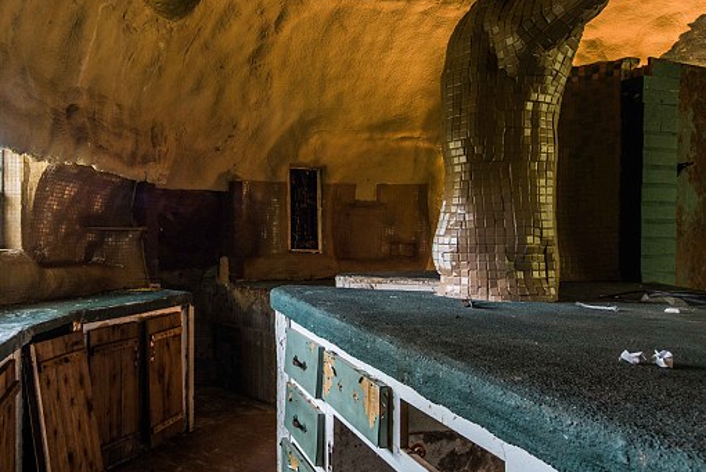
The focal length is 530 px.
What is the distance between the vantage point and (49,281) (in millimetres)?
3430

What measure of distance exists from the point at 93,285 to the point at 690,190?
12.3ft

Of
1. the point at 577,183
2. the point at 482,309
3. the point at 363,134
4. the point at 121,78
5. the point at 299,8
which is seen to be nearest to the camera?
the point at 482,309

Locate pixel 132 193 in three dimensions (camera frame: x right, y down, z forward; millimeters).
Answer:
(-2016, -389, 4479)

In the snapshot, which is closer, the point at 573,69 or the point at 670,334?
the point at 670,334

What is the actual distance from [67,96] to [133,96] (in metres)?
0.63

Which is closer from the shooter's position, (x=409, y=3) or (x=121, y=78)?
(x=121, y=78)

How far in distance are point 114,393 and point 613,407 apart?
3086 mm

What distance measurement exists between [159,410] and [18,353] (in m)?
1.52

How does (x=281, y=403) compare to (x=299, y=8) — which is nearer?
(x=281, y=403)

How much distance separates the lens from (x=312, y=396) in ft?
5.98

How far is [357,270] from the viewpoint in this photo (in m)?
5.49

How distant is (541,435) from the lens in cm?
80

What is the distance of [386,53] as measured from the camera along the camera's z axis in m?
4.66

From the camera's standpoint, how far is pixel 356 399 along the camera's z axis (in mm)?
1417

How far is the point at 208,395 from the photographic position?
4.83m

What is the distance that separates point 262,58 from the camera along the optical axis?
13.8ft

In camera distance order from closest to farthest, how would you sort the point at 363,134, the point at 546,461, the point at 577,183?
the point at 546,461 < the point at 577,183 < the point at 363,134

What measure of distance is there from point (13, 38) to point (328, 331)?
2.30 meters

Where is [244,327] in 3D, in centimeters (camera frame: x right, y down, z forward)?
(-104, 84, 485)

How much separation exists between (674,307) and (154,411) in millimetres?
3015

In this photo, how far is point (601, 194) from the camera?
9.00ft

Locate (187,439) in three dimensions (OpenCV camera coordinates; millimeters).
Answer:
(-1247, 1506, 3815)
